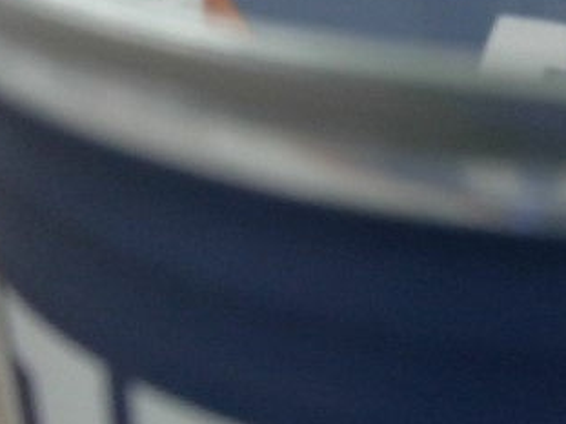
Is the distance from the camera to the spot at column 384, row 255 smaller than the distance from the camera to the spot at column 37, row 13? (yes/no)
Answer: yes
How far away does the spot at column 481, row 104 sit from the point where this was shot? (Unit: cm)
Answer: 14.4
How far does the spot at column 499, row 106 lie from the point of view of this shot? (Unit: cm)
Answer: 14.5
Depth of the spot at column 37, row 117 from the viewer? (Unit: cm)
Answer: 15.5
What's the depth to the spot at column 301, row 328? (Unit: cm)
Answer: 13.2
Find the distance between the spot at column 193, row 128 and the camera. (Unit: cm)
Answer: 14.0
